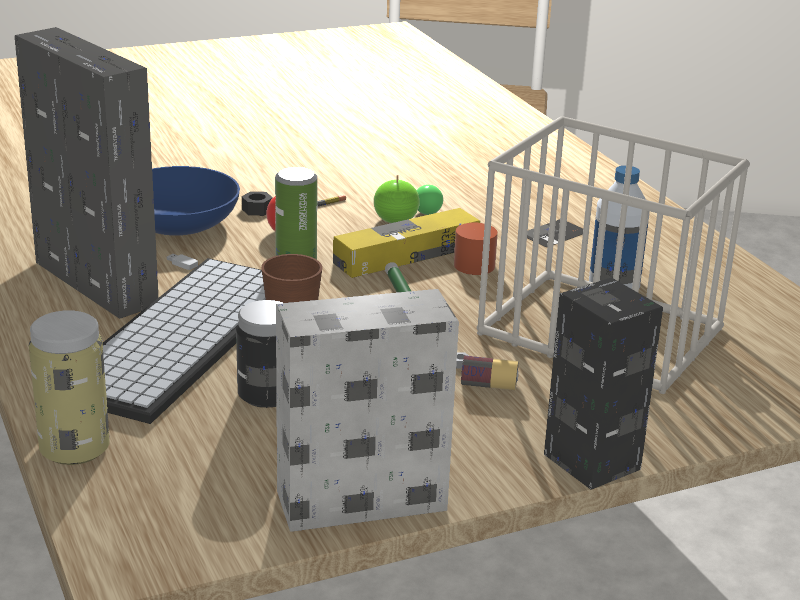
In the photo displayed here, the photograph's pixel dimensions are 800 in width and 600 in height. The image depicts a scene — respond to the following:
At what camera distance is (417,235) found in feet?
6.000

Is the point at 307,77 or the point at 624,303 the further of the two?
the point at 307,77

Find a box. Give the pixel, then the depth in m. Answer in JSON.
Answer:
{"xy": [89, 168], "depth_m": 1.625}

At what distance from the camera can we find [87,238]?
168.0 centimetres

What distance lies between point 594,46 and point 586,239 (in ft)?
7.599

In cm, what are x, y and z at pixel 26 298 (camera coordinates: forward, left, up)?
(172.0, 45.9, 0.2)

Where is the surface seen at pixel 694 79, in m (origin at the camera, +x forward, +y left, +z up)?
(3.974, -0.837, 0.627)

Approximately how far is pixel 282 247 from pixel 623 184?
436 mm

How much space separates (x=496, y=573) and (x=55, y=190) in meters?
1.257

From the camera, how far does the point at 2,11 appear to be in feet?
13.494

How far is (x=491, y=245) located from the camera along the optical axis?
5.933 feet

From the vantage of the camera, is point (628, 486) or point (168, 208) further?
point (168, 208)

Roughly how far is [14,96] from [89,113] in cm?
84.0

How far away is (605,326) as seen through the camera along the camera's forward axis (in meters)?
1.318

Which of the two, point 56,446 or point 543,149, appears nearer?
point 56,446

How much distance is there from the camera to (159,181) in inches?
77.73

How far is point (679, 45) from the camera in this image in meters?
3.934

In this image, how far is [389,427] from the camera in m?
1.296
